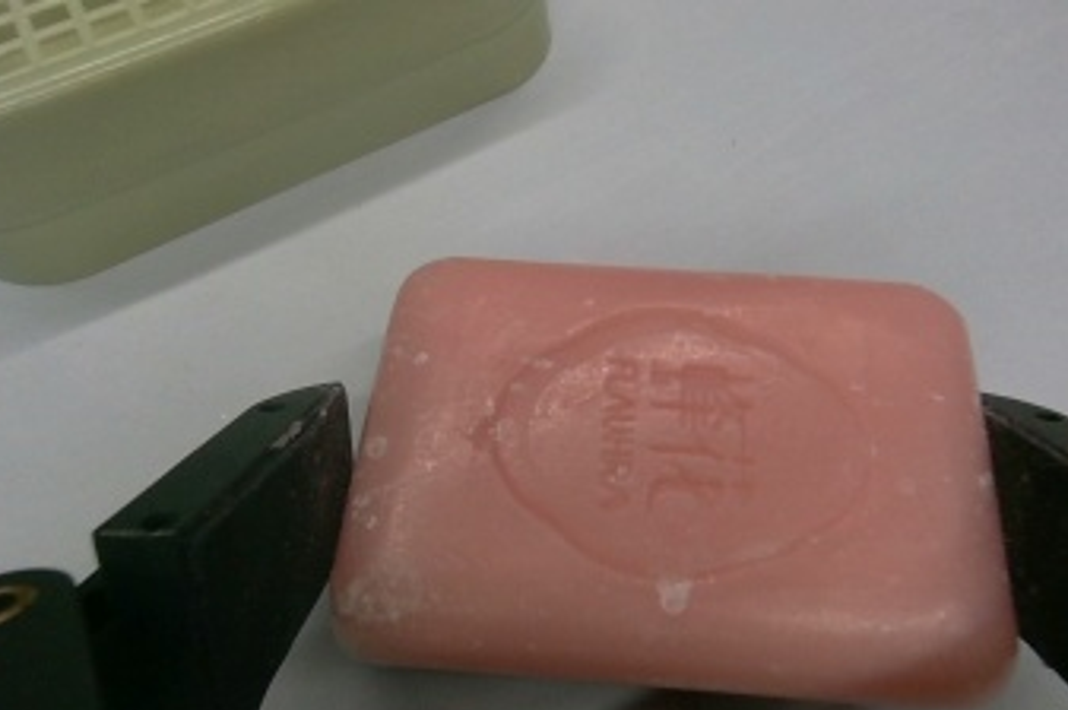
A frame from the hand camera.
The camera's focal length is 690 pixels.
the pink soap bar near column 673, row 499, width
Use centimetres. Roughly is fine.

about 5 cm

